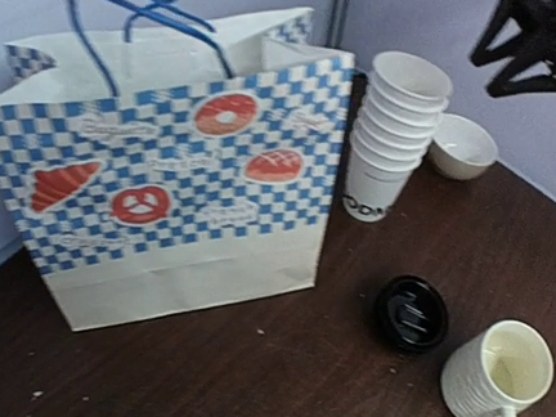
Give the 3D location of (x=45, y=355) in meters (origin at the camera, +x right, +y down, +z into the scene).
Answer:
(-0.250, 0.156, 0.401)

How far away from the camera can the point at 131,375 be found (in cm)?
40.4

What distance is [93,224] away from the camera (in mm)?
337

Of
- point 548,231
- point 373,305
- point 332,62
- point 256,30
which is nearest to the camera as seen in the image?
point 332,62

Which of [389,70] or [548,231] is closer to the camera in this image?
[389,70]

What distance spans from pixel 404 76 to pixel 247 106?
248 mm

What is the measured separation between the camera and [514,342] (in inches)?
16.15

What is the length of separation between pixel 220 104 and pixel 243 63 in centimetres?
9.1

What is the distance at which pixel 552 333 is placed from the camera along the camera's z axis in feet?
1.584

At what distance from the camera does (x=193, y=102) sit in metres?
0.276

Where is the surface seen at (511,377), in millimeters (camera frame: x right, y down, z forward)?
(276, 193, 430)

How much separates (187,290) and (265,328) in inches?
3.76

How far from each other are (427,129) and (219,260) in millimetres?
257

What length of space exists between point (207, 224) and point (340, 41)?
2.086 ft

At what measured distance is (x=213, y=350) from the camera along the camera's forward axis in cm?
43.3

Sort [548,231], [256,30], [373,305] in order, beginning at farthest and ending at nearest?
[548,231], [373,305], [256,30]

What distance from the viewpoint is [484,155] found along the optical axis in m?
0.626

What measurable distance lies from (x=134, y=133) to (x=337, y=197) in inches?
14.28

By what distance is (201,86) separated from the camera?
26.6cm

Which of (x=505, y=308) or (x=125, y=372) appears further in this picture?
(x=505, y=308)

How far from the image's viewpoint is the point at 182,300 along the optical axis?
1.450ft

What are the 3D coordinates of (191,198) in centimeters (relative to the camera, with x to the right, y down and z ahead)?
(-7.2, -0.8, 35.5)

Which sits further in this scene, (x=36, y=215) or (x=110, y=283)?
(x=110, y=283)
